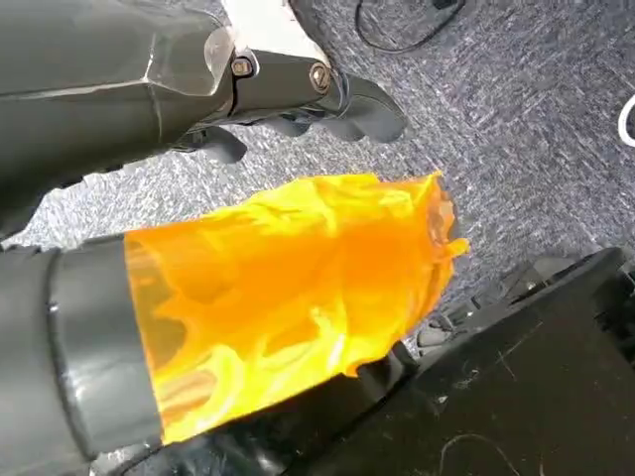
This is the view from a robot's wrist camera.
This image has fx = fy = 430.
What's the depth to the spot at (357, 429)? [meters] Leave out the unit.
0.091
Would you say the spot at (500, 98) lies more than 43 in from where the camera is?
No.
